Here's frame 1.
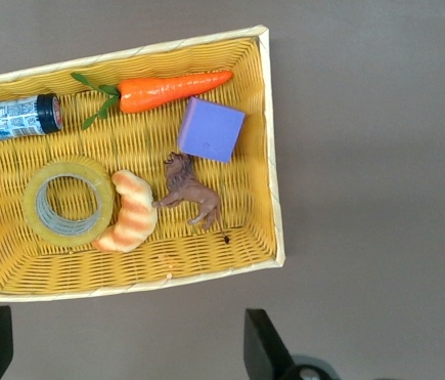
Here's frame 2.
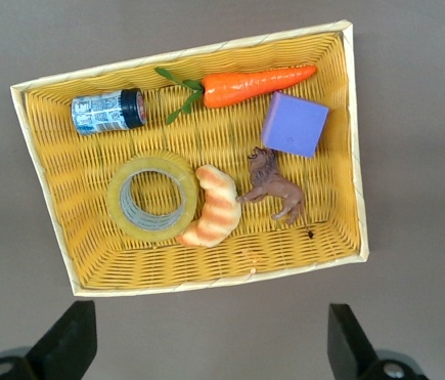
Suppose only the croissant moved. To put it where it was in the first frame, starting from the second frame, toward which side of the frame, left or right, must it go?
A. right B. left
B.

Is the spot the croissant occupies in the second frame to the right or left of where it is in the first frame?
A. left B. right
B.

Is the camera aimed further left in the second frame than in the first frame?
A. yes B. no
A.

